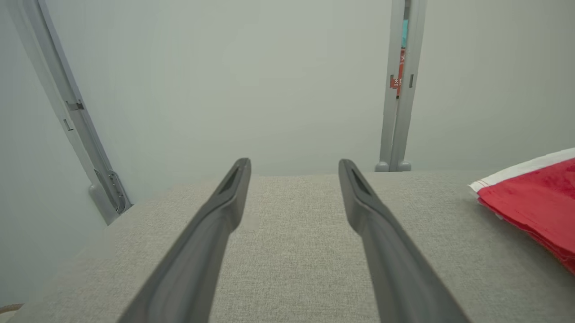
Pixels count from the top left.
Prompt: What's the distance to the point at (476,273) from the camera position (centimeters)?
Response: Maybe 19.7 cm.

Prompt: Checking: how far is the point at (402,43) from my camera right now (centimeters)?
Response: 55.0 cm from the camera.

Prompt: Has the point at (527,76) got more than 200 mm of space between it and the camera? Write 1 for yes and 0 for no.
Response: 1

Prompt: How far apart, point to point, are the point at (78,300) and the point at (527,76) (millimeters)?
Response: Looks like 990 mm.

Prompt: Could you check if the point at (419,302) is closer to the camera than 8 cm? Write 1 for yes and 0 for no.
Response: 1

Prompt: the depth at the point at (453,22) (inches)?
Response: The depth is 20.3 in.

